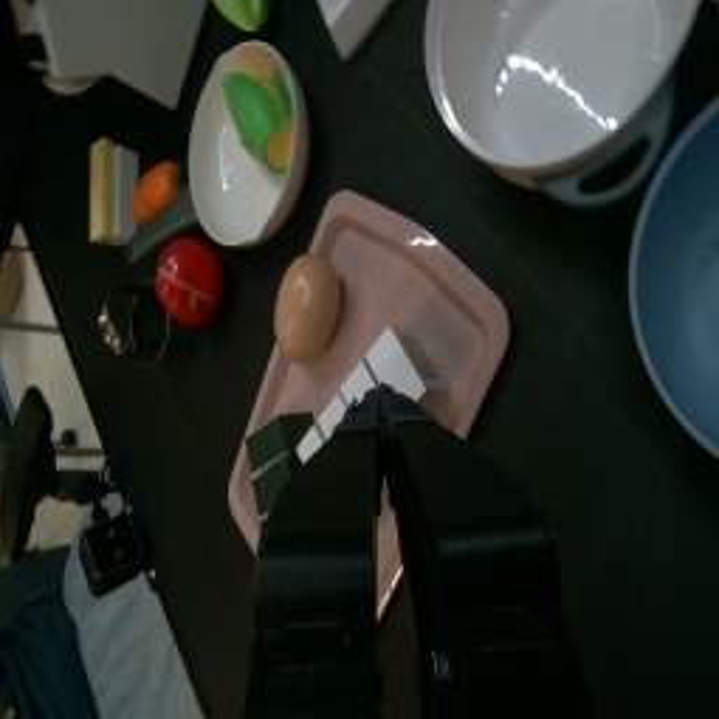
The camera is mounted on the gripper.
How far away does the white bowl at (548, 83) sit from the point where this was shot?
0.248 m
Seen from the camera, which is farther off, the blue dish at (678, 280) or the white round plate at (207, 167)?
the white round plate
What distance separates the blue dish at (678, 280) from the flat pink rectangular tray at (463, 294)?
0.106 m
